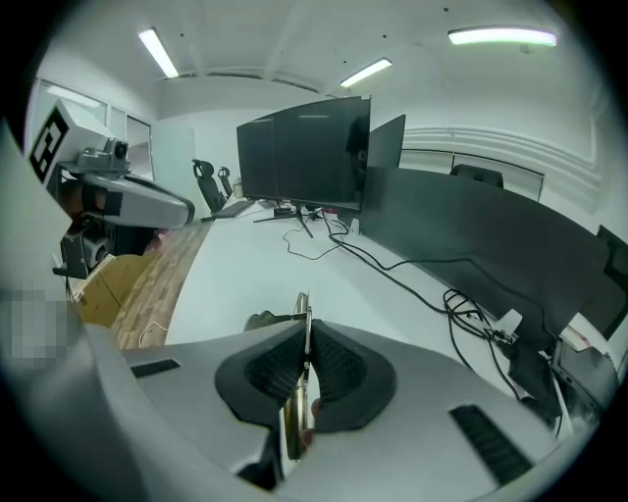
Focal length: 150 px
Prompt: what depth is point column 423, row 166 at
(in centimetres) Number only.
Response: 269.2

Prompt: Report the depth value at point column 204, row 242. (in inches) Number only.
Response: 19.0

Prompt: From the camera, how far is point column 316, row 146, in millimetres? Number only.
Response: 437

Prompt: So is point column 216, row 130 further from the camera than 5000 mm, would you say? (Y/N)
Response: N

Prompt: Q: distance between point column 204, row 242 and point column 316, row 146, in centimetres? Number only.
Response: 53.2

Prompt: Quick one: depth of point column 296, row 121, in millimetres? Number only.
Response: 421

